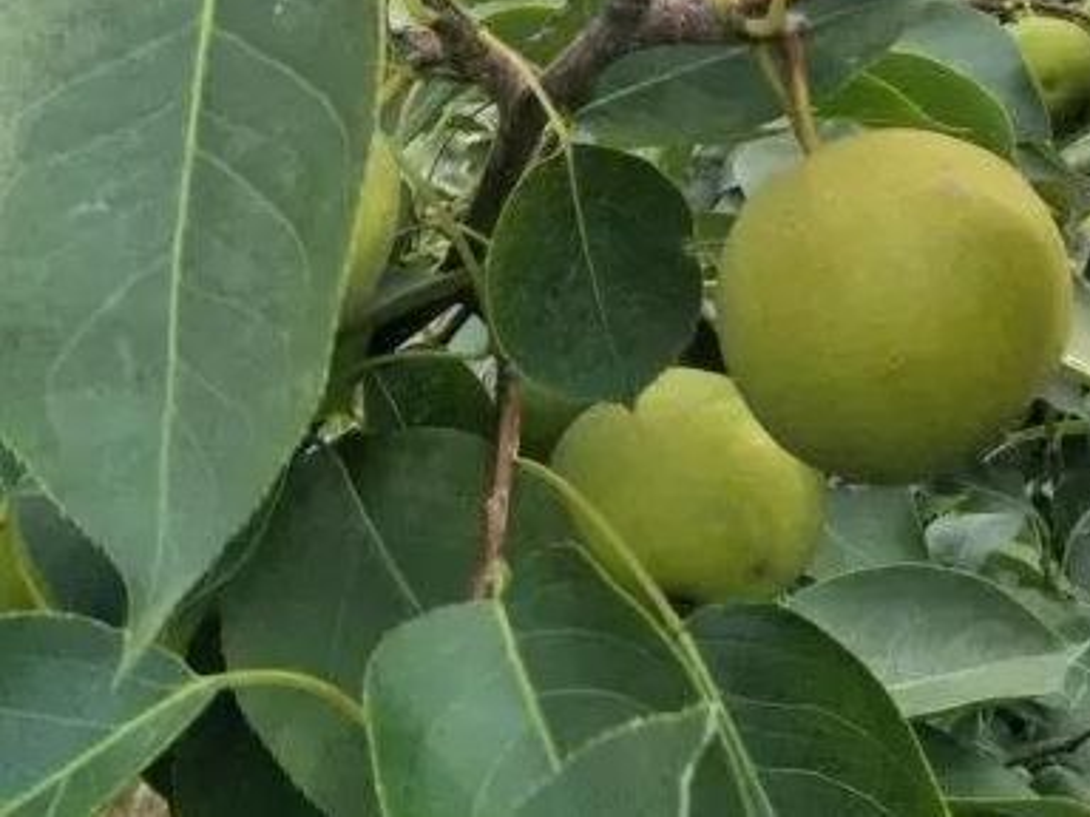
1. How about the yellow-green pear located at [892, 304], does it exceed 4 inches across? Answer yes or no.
no
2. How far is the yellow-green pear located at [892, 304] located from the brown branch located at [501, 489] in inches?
3.9
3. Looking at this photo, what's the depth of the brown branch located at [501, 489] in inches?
25.8
